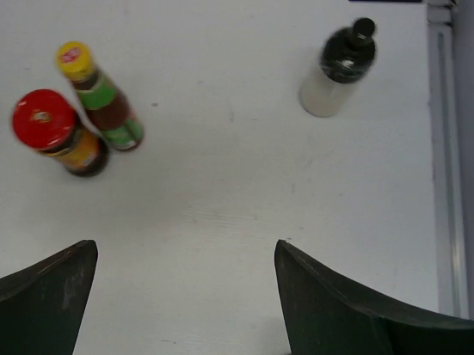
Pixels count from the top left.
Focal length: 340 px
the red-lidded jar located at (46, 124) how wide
~0.055m.
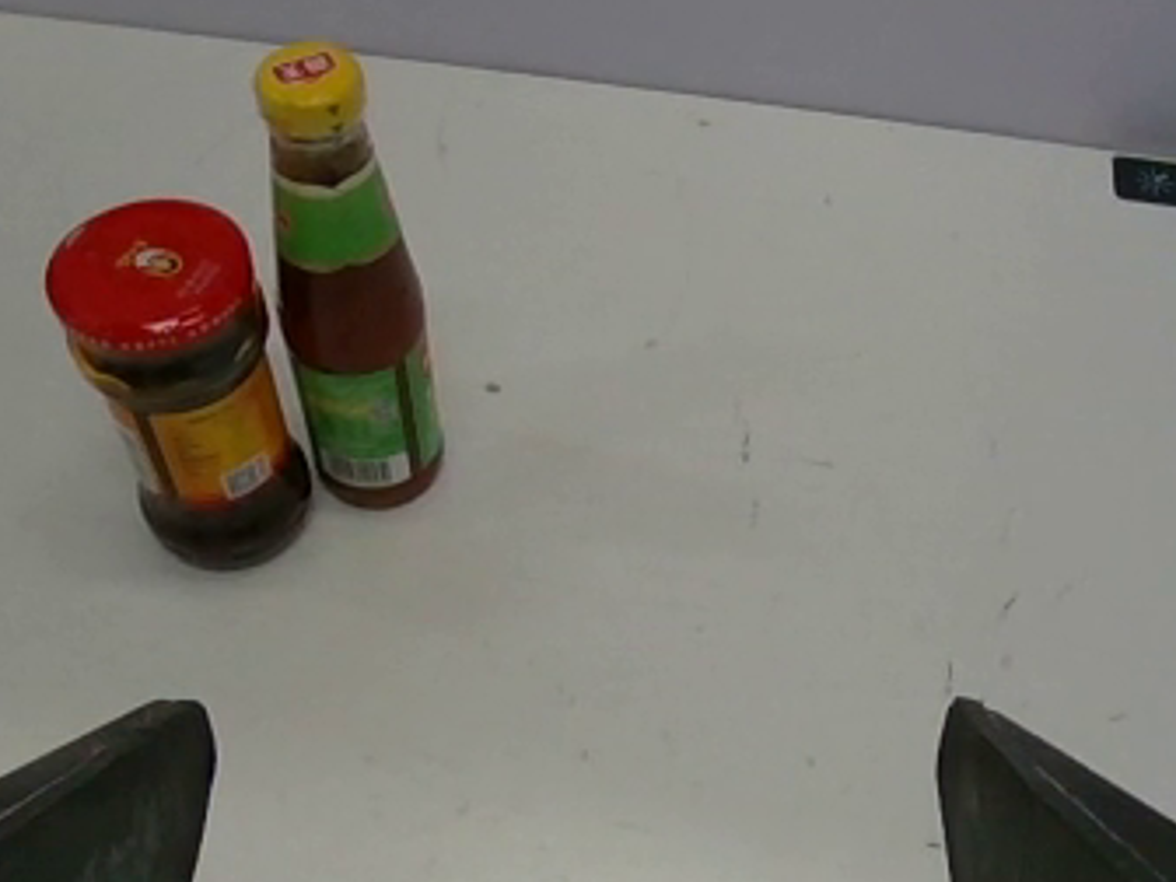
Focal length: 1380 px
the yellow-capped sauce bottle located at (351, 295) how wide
~0.045m.
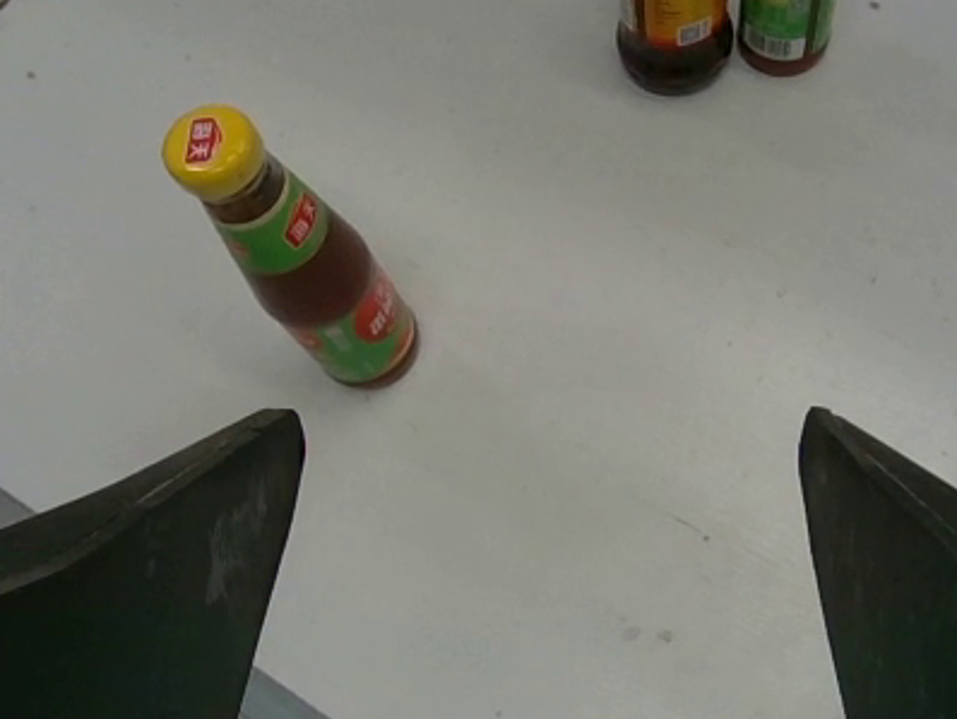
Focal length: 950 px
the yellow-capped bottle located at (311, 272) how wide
~0.044m.
